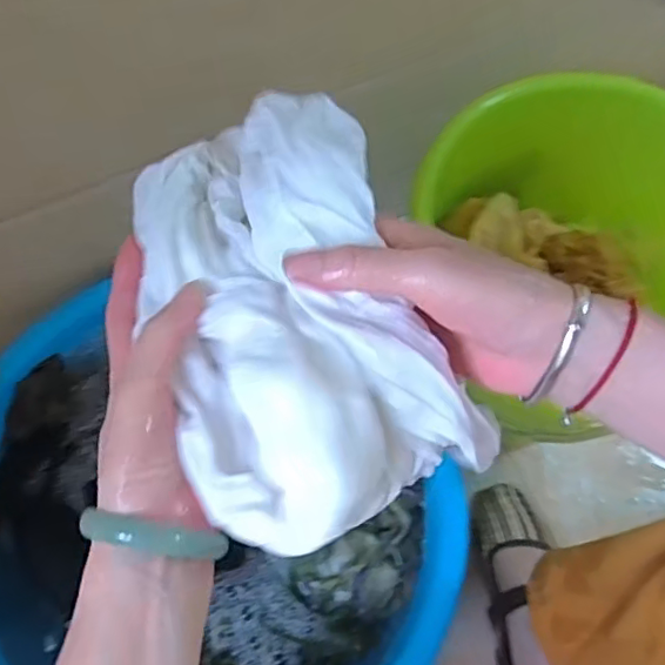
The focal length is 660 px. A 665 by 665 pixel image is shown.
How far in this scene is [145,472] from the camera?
0.283m

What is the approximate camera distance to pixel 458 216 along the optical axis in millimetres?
674

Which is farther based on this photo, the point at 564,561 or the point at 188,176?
the point at 564,561

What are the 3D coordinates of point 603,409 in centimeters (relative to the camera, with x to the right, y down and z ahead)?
(11.7, 3.4, 29.3)

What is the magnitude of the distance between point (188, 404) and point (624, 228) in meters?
0.543

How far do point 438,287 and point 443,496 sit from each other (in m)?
0.391

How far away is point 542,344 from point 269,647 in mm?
443

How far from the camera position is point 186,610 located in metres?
0.281

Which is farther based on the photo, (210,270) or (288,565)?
(288,565)

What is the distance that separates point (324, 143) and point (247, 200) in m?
0.047

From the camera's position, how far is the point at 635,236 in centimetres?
68.0

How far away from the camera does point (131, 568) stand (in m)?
0.271

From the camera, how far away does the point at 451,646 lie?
0.719 m

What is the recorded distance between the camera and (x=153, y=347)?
0.996ft

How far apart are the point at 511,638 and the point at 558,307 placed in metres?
0.526

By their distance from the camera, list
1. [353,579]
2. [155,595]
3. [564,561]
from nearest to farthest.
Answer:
[155,595] < [564,561] < [353,579]

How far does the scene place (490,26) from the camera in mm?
602

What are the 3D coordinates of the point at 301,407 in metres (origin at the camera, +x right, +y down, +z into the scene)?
(-0.013, 0.030, 0.265)

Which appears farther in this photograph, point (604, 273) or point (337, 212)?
point (604, 273)

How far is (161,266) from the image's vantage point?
330 mm

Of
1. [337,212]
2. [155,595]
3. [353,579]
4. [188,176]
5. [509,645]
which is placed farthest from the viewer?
[509,645]

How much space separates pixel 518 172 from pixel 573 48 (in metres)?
0.185

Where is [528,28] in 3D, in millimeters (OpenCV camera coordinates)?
(177, -275, 628)
